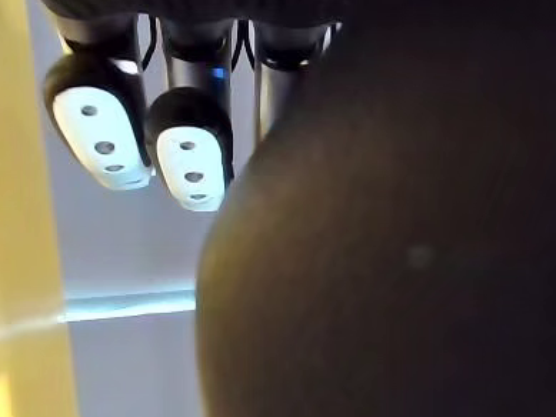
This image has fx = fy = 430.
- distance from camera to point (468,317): 0.049 m.
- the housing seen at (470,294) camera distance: 0.050 m.
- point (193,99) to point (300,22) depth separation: 0.024 m.
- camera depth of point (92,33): 0.089 m.
